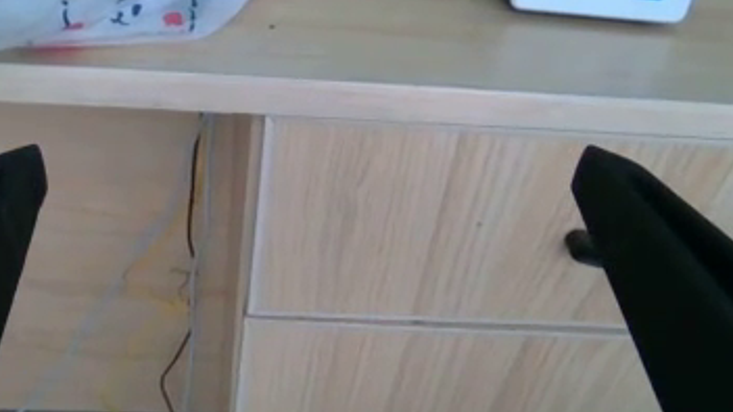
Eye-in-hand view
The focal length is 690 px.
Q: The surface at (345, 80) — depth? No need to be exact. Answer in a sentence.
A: That's 29 cm.
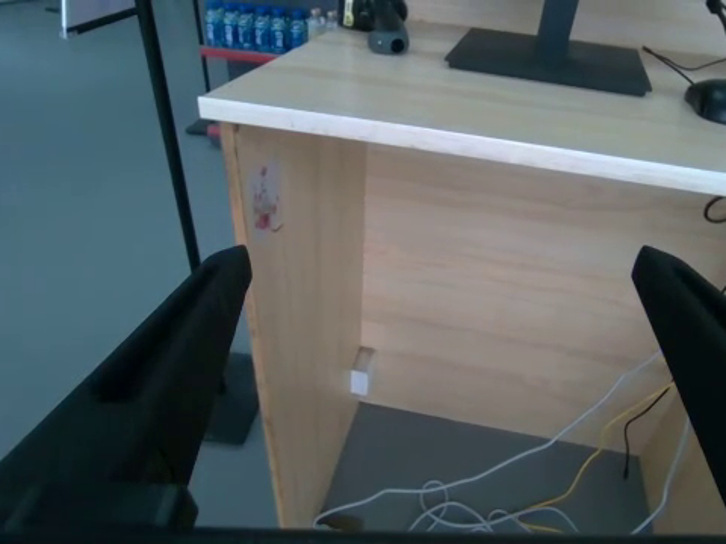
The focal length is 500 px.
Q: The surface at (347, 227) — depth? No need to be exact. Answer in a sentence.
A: That's 88 cm.
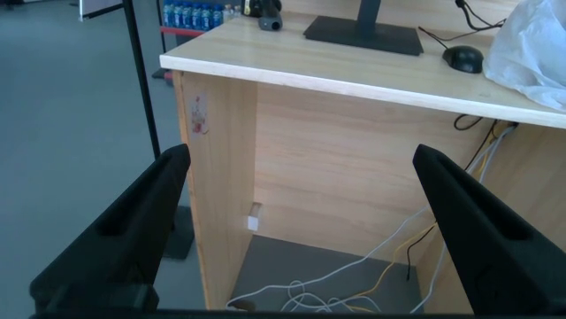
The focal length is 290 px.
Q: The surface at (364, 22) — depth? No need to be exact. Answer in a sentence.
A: That's 59 cm.
